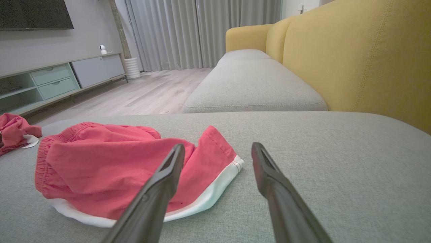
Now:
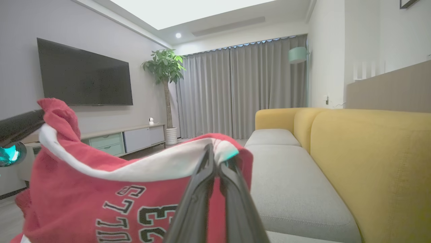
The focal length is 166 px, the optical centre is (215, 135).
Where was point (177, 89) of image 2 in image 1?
[129, 8]
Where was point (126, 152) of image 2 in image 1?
[82, 87]
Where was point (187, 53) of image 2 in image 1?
out of view
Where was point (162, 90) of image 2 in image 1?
[108, 8]
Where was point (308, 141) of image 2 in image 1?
[281, 53]
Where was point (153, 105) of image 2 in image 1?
[101, 28]
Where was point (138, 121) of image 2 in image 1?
[86, 50]
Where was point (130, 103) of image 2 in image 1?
[70, 26]
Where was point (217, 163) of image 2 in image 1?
moved
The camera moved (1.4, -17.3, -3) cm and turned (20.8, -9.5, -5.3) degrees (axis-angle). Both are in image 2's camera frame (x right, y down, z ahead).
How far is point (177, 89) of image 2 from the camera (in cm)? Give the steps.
In image 1: (129, 8)
Lens distortion: small
Corrected for the turn = (129, 8) rotated by (-20.8, 9.5, 5.3) degrees = (180, 85)
Disparity in y = 85 − 89 = -4 px, too small to triangulate
Depth by eye ≈ 421.2 cm
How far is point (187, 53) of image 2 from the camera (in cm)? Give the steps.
In image 1: out of view, so can't triangulate
Depth by eye ≈ 394.0 cm
